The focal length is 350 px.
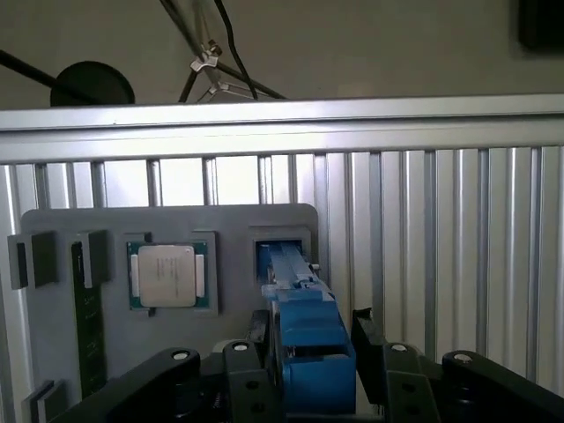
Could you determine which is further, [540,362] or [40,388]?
[540,362]

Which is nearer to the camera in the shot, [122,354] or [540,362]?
[122,354]

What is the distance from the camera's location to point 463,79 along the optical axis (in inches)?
40.82

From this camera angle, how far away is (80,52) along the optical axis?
3.318 feet

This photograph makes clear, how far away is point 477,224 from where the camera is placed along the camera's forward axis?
0.862 feet

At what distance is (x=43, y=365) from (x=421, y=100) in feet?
1.102

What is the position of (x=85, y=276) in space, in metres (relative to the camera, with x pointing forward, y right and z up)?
(0.222, -0.126, -0.038)

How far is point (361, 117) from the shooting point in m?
0.254

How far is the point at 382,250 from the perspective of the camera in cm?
26.0

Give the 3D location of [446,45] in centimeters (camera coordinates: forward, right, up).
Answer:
(103.5, 49.3, 51.3)

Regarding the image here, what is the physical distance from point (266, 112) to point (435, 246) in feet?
0.524

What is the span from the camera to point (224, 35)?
3.323 ft

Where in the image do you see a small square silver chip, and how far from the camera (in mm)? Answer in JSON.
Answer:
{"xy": [166, 274], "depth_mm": 234}

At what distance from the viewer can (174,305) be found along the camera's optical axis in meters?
0.236

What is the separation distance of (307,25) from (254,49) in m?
0.173

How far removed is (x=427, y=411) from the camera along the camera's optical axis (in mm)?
78

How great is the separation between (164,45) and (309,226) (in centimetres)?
99.0

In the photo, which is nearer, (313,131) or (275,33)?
(313,131)
